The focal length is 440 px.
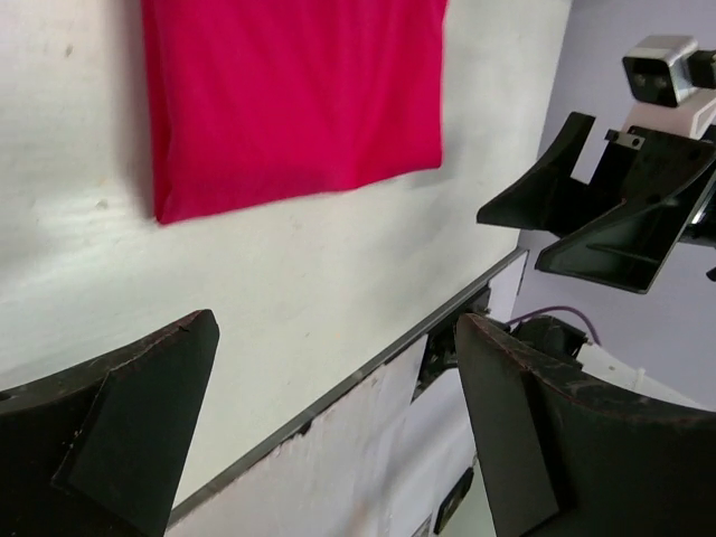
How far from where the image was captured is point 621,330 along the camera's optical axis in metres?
0.757

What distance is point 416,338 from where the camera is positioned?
48.8cm

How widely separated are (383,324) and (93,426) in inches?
13.67

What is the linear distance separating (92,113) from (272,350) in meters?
0.177

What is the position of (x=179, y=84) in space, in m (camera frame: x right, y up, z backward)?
(-0.064, 0.071, -0.164)

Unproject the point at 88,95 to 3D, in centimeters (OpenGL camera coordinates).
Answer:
(-9.5, 6.5, -15.9)

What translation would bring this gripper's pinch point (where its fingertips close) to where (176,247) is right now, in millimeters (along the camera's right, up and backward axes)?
(-77, 29, -59)

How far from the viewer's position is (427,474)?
0.749 metres

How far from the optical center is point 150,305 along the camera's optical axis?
20.7 cm

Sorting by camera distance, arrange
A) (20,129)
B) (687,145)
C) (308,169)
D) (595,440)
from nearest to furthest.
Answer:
1. (595,440)
2. (20,129)
3. (308,169)
4. (687,145)

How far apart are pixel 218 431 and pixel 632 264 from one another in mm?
297

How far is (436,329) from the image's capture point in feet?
1.737

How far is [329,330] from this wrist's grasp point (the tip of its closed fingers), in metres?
0.195

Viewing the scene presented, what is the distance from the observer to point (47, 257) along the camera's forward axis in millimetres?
164

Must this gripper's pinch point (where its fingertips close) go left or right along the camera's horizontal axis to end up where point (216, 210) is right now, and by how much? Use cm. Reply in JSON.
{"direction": "left", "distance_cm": 5.7}

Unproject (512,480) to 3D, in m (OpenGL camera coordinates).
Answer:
(0.037, -0.047, -0.098)

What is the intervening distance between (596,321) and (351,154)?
0.687 metres

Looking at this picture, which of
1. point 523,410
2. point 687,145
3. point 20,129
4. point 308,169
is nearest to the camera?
point 523,410

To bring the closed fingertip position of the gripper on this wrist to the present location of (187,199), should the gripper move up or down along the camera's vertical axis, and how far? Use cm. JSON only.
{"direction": "up", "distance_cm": 4.8}

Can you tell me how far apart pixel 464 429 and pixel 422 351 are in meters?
0.437

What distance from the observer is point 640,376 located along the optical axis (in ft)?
1.596

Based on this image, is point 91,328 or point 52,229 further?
point 91,328

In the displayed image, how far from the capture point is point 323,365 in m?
0.352

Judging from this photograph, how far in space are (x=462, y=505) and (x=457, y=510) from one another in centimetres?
2.4

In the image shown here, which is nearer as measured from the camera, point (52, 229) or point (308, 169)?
point (52, 229)

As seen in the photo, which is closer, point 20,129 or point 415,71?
point 20,129

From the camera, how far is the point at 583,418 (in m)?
0.068
